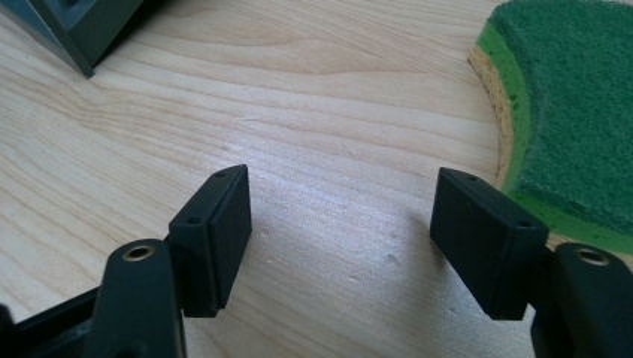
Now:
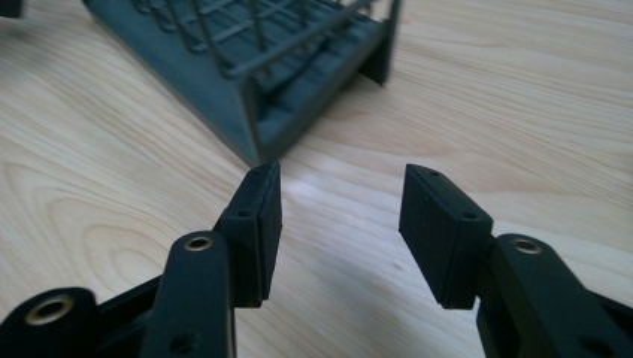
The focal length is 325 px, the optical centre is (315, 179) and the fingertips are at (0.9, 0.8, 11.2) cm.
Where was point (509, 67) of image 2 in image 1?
out of view
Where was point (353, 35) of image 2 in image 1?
out of view
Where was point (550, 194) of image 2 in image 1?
[388, 72]
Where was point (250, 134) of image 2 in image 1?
[45, 20]
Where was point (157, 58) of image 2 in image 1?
out of view
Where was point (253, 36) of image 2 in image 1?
out of view
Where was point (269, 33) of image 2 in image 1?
out of view
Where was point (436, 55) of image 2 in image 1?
out of view
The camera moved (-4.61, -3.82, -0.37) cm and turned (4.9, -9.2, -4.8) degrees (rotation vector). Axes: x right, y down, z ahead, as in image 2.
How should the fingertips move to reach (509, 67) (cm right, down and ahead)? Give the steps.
In image 1: out of view, so can't triangulate
Estimated depth ≈ 19.2 cm
Right of the camera ≈ 11.6 cm
Down from the camera ≈ -6.7 cm
From the fingertips = (right, down, depth) - fingertips = (11.6, -6.7, 19.2) - (0.9, 0.8, 11.2) = (10.7, -7.5, 8.0) cm
Is that point where the fingertips would close? no
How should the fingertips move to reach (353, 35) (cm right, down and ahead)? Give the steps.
In image 1: out of view, so can't triangulate
Estimated depth ≈ 16.4 cm
Right of the camera = (x - centre x) * depth / focal length = (353 - 315) * 16.4 / 325 = 1.9 cm
Down from the camera = (y - centre y) * depth / focal length = (35 - 179) * 16.4 / 325 = -7.3 cm
From the fingertips = (right, down, depth) - fingertips = (1.9, -7.3, 16.4) - (0.9, 0.8, 11.2) = (1.0, -8.1, 5.2) cm
Is that point where the fingertips would close? no
